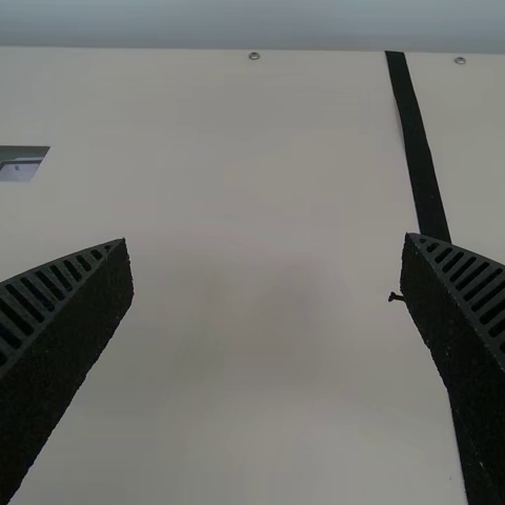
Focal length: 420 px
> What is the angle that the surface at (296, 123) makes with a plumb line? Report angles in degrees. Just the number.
90
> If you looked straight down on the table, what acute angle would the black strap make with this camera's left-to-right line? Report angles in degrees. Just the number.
85
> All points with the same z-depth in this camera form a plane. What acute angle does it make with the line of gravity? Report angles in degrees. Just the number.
53
